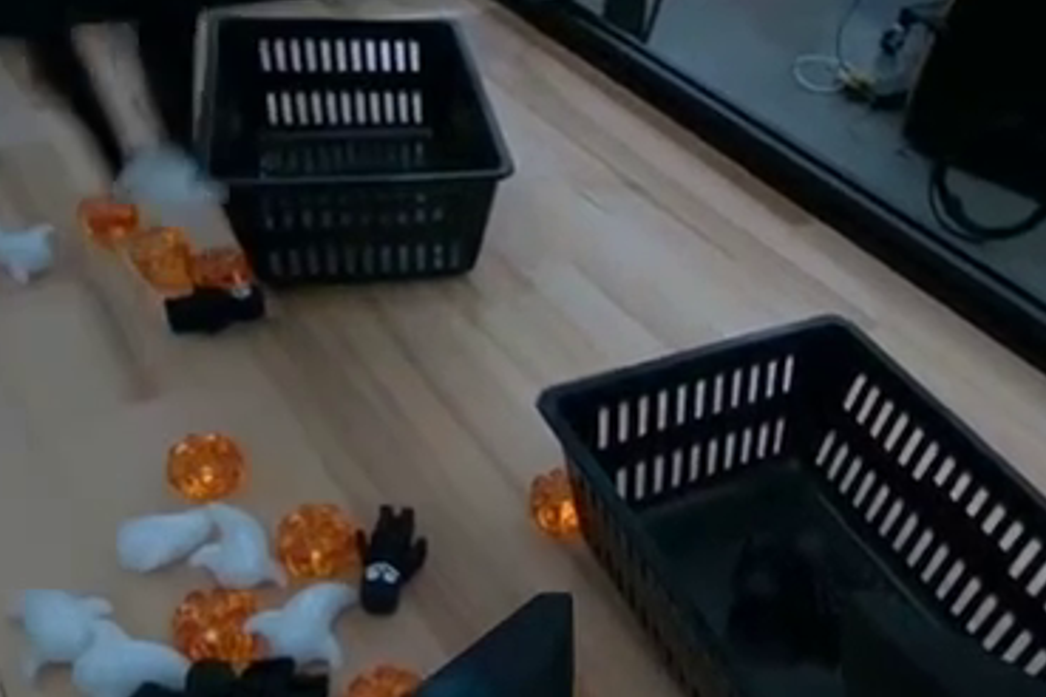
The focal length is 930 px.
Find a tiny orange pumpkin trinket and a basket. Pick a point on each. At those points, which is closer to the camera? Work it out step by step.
Tiny orange pumpkin trinket: pixel (208, 468), depth ≈ 29.1 cm
Basket: pixel (352, 151), depth ≈ 43.4 cm
Depths: 29.1 < 43.4
Closer to the camera: tiny orange pumpkin trinket
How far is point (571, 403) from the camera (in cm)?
26.1
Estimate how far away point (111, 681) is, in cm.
23.2
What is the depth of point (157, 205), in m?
0.399
